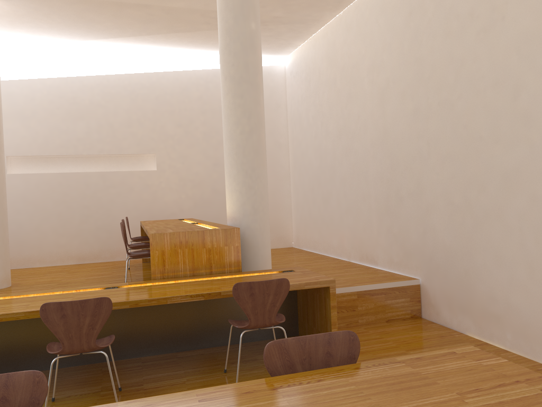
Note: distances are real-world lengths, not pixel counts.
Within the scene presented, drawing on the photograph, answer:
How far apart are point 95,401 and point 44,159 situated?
17.0 feet

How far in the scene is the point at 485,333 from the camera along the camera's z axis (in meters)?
3.76

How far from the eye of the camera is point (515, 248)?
3.42 m

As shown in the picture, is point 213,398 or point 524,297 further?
point 524,297

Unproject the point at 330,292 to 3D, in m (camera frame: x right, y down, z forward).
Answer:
(0.44, 0.65, 3.46)

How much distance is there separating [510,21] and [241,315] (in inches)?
121

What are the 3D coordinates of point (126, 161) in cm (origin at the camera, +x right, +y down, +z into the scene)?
(-230, -67, 750)

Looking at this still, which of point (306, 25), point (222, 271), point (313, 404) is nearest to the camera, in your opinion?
point (313, 404)

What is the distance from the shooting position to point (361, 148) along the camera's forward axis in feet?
18.3

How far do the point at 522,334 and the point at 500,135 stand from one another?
4.79ft

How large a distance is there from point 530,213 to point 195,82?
5651mm

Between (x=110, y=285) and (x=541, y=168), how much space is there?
325 centimetres

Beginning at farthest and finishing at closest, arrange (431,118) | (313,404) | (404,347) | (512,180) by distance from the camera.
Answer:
(431,118) → (404,347) → (512,180) → (313,404)

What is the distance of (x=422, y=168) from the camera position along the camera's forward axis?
175 inches

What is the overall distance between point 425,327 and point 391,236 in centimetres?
111

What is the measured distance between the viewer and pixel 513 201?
3426 mm

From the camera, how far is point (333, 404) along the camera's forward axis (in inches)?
54.9

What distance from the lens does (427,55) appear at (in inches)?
169

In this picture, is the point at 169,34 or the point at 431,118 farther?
the point at 169,34

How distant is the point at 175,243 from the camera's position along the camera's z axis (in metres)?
3.91

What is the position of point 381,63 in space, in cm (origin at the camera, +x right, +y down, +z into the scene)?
(120, -151, 507)

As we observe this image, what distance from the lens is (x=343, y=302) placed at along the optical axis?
14.2 ft

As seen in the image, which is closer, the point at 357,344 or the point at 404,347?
the point at 357,344
